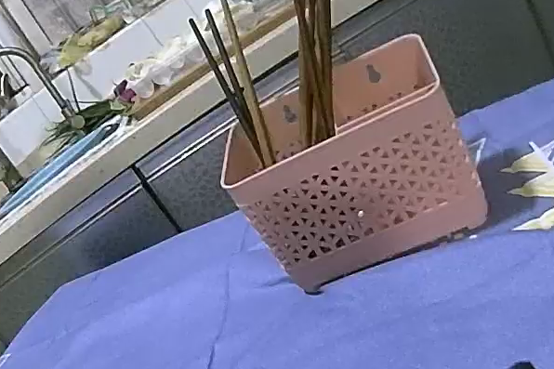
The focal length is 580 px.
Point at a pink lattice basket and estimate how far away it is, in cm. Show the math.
Pixel: (394, 181)
Edge pixels: (244, 212), (457, 124)
Size in pixels = sqrt((457 - 244)^2 + (212 - 124)^2) = 230 px
Physical size: about 15.6 cm
Depth = focal length * physical size / size in pixels = 580 * 15.6 / 230 = 39.3 cm
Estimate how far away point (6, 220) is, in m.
0.892
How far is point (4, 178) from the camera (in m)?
1.165
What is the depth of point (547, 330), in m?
0.280
